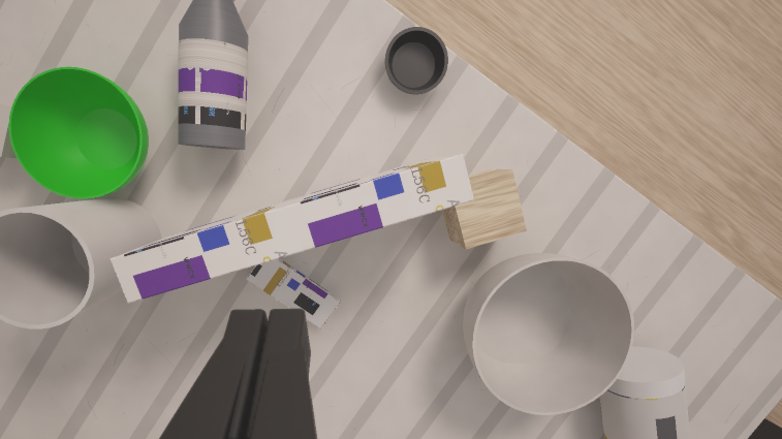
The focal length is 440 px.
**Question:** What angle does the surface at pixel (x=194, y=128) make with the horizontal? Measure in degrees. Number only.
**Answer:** 15

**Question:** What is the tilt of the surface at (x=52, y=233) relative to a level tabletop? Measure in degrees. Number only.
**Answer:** 90

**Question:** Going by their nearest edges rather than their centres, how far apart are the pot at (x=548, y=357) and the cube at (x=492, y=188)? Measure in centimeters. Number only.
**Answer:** 2.1

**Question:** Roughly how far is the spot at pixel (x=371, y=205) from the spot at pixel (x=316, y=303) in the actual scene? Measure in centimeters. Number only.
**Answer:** 15.4

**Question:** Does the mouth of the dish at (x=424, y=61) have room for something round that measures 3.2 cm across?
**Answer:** Yep

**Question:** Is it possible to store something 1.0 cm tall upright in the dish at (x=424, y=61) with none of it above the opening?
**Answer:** Yep

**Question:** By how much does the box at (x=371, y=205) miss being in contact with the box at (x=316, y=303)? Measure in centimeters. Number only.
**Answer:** 0.7

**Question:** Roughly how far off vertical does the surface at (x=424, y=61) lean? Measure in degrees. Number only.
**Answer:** 90

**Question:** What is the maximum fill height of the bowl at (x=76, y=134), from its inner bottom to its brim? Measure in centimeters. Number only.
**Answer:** 4.5

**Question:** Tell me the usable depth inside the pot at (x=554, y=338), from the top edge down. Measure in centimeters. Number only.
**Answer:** 6.6

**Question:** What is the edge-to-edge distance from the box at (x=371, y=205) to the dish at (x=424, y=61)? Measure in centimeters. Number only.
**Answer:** 5.4

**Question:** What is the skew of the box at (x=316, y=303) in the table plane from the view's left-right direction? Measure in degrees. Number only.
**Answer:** 37

